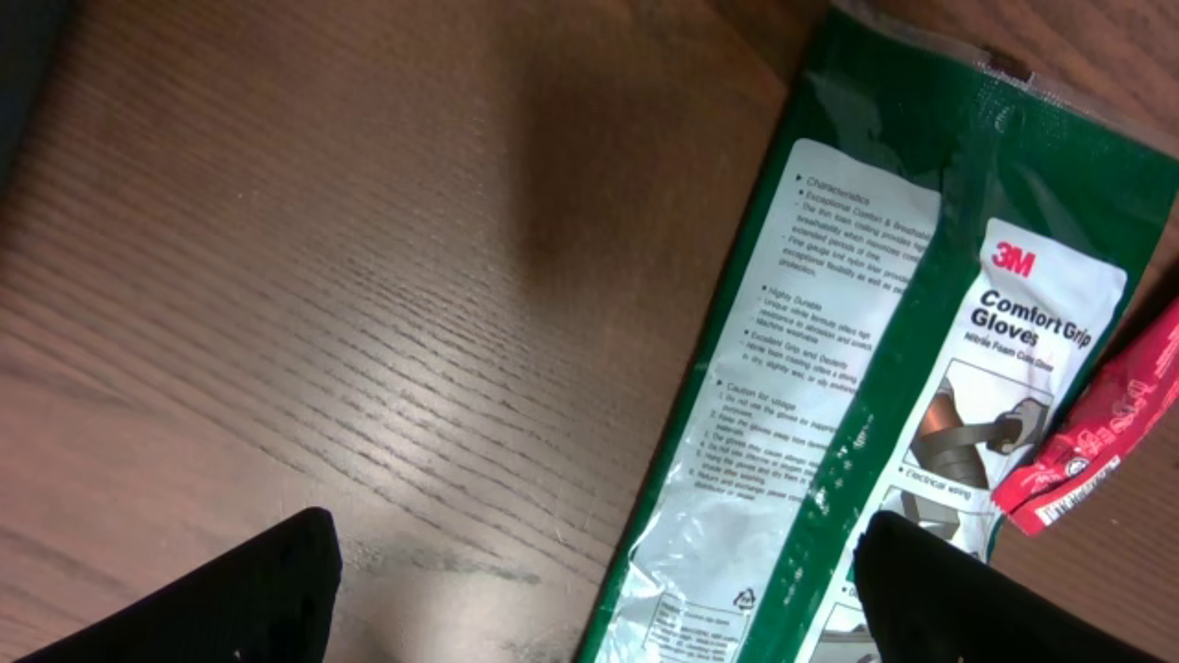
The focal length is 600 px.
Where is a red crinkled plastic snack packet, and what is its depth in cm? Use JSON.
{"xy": [1124, 404], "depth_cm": 20.2}
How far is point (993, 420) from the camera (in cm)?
19.9
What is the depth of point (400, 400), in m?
0.20
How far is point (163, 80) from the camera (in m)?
0.18
